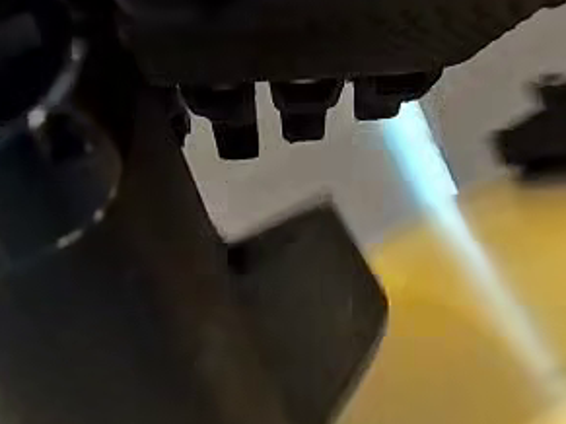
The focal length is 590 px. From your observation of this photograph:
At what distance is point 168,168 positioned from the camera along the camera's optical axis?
66 millimetres

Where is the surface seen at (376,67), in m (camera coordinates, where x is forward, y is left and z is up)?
(0.071, -0.011, 0.016)

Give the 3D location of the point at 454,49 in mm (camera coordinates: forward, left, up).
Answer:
(68, -19, 17)

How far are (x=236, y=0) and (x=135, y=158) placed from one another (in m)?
0.018

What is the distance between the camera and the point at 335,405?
0.342 feet

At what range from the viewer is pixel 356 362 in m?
0.108

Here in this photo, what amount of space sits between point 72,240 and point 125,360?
14 mm

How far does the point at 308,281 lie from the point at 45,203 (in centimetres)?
5.9

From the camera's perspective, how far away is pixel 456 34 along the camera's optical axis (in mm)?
66

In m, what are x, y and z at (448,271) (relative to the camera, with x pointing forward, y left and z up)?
(0.268, -0.075, -0.028)

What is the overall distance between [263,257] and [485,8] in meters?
0.049

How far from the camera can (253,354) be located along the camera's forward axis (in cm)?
7.6

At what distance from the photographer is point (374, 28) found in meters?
0.064

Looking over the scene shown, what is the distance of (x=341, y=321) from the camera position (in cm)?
10.8

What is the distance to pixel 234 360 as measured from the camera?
7.1 centimetres

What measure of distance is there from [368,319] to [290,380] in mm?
21

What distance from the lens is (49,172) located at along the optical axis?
0.051 meters
